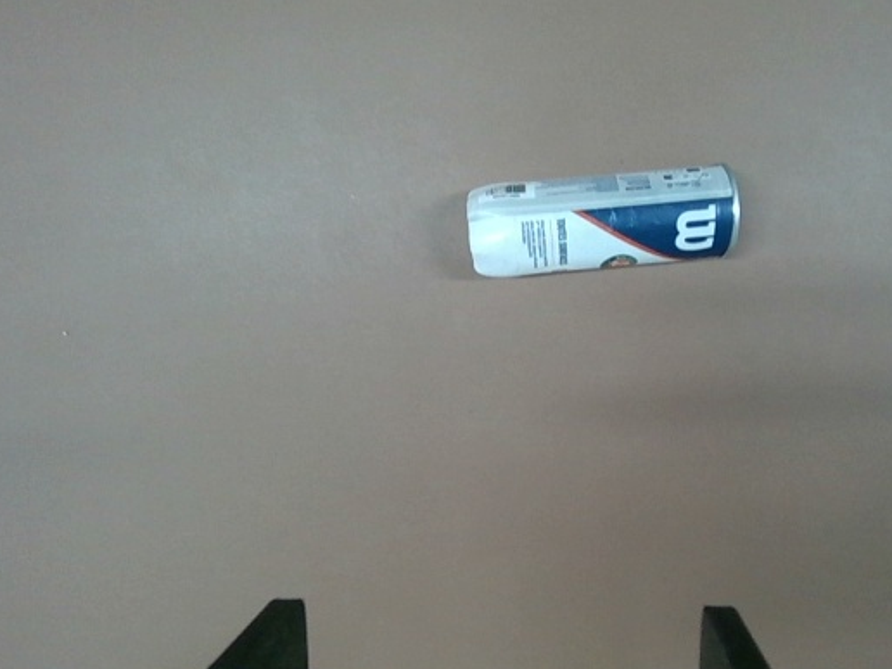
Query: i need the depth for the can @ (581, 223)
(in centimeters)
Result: 51.6
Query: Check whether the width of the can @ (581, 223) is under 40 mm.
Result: no
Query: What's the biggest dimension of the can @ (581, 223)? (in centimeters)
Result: 21.1
